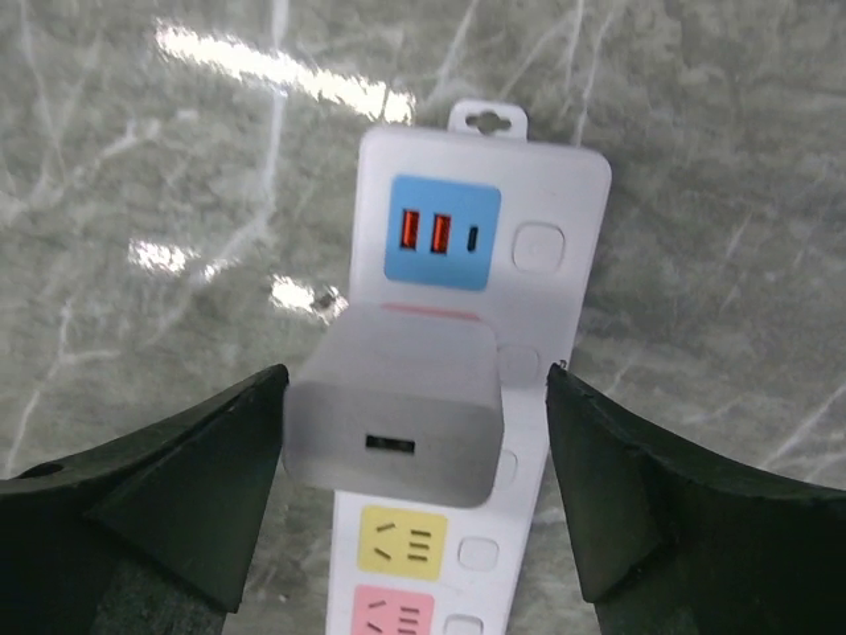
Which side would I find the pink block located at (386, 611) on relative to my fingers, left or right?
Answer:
left
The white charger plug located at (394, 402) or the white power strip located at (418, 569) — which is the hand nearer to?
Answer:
white charger plug
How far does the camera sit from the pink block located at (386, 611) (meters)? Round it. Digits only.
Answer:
0.22
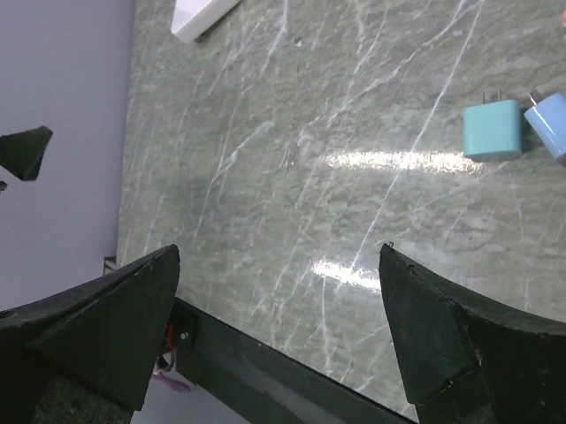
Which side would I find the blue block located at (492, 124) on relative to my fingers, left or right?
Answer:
right
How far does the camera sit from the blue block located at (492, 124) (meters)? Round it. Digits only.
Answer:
0.29
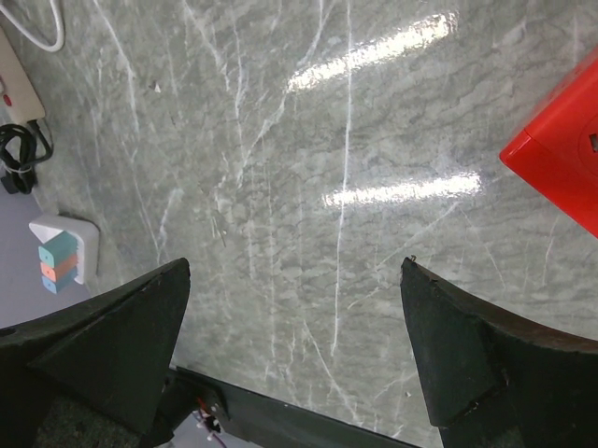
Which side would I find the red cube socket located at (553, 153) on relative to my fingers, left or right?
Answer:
right
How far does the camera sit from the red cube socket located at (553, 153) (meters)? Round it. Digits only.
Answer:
0.15
